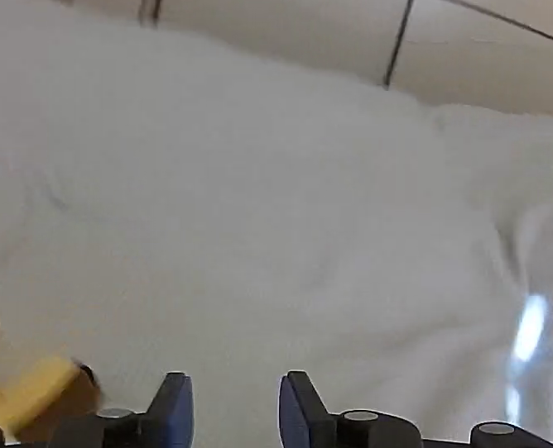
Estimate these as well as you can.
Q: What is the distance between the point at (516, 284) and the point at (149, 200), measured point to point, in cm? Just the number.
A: 19.6
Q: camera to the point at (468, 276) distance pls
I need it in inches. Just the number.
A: 12.1
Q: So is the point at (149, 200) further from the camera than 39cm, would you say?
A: no
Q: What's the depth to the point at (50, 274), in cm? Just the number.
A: 21.5
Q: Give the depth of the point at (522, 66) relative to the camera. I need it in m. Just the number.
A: 1.725
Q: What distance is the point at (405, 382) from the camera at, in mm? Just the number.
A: 217
